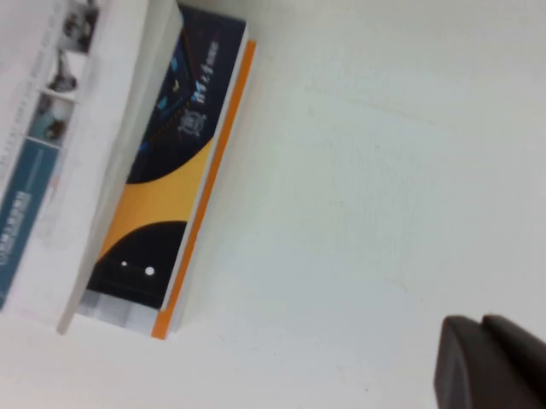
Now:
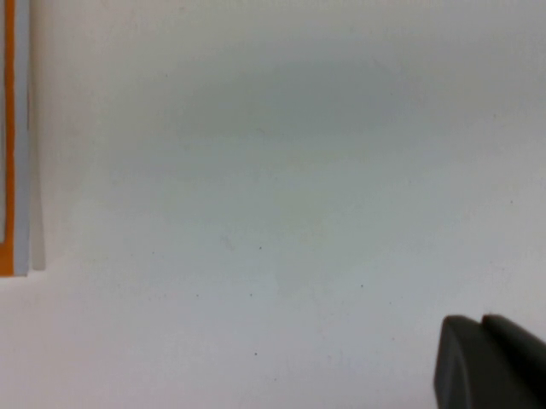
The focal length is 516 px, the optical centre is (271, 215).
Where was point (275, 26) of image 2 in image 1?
[450, 197]
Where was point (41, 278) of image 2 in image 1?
[173, 336]
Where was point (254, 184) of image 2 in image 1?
[381, 330]
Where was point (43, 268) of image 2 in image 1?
[179, 328]
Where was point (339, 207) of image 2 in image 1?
hidden
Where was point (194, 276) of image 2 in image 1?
[303, 390]
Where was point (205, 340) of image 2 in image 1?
out of view
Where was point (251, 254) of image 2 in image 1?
[357, 391]
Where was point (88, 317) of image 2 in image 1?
[202, 387]
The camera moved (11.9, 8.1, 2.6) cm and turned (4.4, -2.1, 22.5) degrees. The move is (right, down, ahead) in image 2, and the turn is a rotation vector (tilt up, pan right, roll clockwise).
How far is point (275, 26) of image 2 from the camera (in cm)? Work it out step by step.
Same point in image 1: (450, 197)
Lens distortion: small
Corrected for the turn = (450, 197) rotated by (-4.4, 2.1, -22.5) degrees = (457, 164)
Shift in x = 457 - 275 = 182 px
Pixels from centre = 457 - 271 = 186 px
Depth = (focal length * move right - pixels from centre * move ahead) / shift = (516 * 11.9 - 186 * 2.6) / 182 = (6140.4 - 483.6) / 182 = 5656.8 / 182 = 31.1 cm
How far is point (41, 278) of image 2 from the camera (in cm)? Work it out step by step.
Same point in image 1: (173, 336)
Lens distortion: small
Corrected for the turn = (173, 336) rotated by (-4.4, 2.1, -22.5) degrees = (252, 402)
Shift in x = 252 - 41 = 211 px
Pixels from centre = 252 - 271 = -19 px
Depth = (focal length * move right - pixels from centre * move ahead) / shift = (516 * 11.9 - (-19) * 2.6) / 211 = (6140.4 - (-49.4)) / 211 = 6189.8 / 211 = 29.3 cm
